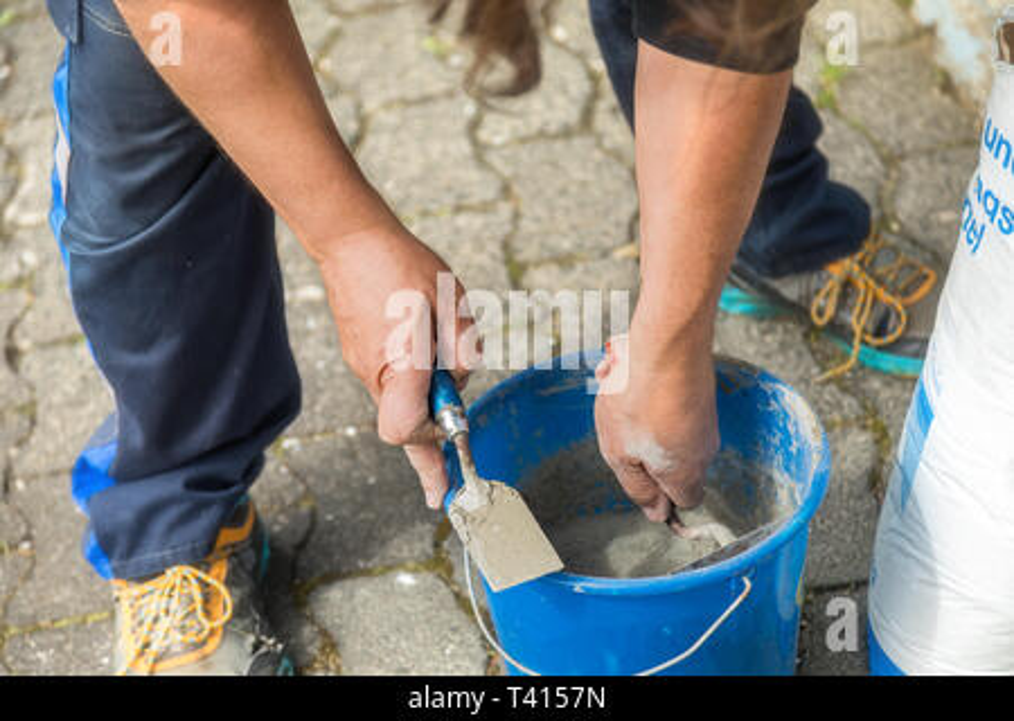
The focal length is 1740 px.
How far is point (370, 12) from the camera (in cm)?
225.5
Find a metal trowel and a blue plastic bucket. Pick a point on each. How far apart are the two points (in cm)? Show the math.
Metal trowel: pixel (490, 508), depth ≈ 126.7 cm
Blue plastic bucket: pixel (661, 604), depth ≈ 124.0 cm
Offset across the image ≈ 14.0 cm
Depth offset = 126.7 − 124.0 = 2.7 cm
Distance = √(offset across the image² + depth offset²) = √(14.0² + 2.7²) = 14.3 cm
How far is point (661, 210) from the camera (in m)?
1.15
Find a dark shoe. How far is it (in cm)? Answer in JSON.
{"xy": [852, 305], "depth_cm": 168.8}
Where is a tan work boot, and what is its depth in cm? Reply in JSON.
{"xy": [201, 613], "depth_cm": 150.0}
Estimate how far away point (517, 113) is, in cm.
203.8
